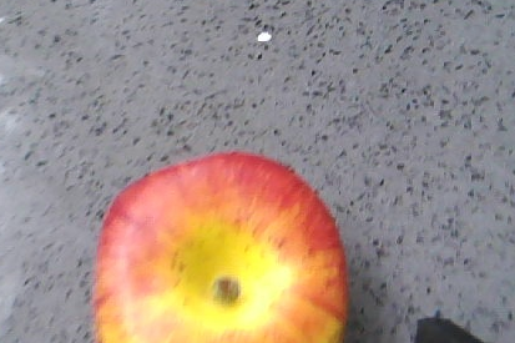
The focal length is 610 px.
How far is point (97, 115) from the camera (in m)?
0.22
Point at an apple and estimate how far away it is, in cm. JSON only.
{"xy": [222, 278], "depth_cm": 14.6}
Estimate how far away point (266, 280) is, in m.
0.15
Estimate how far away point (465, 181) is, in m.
0.23
